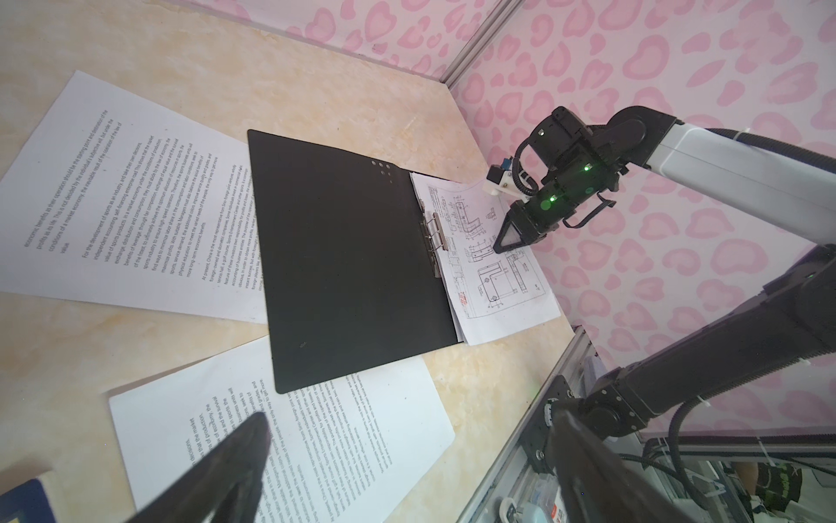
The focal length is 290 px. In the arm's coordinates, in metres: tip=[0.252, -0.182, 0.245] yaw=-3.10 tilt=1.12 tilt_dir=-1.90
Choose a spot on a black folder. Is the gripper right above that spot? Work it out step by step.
Black folder: at (358, 306)
Spot straight below the gripper: (245, 442)
Gap right in the image ≈ 0.096 m
Gap up in the image ≈ 0.140 m
Image right, in the arm's axes = (cos(yaw), sin(yaw)) = (cos(-3.10), sin(-3.10)) = (-0.999, -0.042)
Image up, in the arm's axes = (-sin(yaw), cos(yaw)) = (0.042, -0.999)
Move = gap right × image right + gap up × image up = 0.096 × (-0.999, -0.042) + 0.140 × (0.042, -0.999) = (-0.090, -0.144) m
Target = tip + move = (0.252, -0.182) + (-0.090, -0.144) = (0.162, -0.326) m
Distance to move = √((-0.090)² + (-0.144)²) = 0.170 m
Lined up (within 0.02 m)? 0.170 ≥ 0.02, so no
